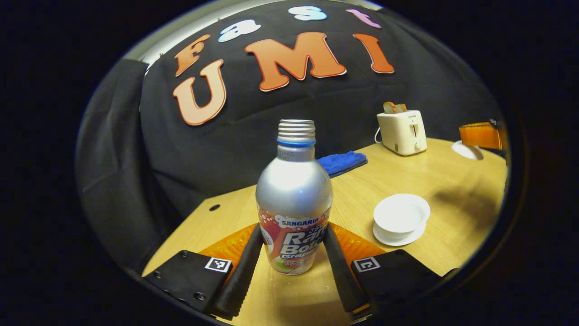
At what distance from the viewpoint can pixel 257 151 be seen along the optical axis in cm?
56.1

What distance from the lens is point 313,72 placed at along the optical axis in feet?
1.440

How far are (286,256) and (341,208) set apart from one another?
7.50 inches

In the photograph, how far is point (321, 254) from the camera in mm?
167

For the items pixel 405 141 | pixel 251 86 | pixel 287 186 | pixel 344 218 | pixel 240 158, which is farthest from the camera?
pixel 240 158

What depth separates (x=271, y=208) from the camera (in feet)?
0.289

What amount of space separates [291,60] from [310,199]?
1.916 ft

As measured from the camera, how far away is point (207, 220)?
1.300 ft

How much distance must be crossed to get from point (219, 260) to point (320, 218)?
75 mm

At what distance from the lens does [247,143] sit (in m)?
0.547

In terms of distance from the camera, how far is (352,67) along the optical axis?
1.451 ft

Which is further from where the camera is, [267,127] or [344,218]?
[267,127]

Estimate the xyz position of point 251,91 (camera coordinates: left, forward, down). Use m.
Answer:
(0.144, 0.469, -0.316)

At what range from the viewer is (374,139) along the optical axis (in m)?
0.566

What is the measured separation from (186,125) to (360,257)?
733 mm

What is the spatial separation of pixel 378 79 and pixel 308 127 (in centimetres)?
66.9

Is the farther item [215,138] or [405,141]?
[215,138]

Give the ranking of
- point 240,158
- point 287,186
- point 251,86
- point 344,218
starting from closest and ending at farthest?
point 287,186 < point 344,218 < point 251,86 < point 240,158

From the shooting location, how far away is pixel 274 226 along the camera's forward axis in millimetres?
93

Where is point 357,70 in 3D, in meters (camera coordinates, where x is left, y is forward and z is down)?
(-0.296, 0.450, -0.470)

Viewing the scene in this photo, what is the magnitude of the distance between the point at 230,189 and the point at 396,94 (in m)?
0.910

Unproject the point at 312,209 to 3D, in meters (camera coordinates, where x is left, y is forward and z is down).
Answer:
(-0.015, 0.086, 0.031)

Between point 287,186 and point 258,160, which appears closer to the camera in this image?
point 287,186
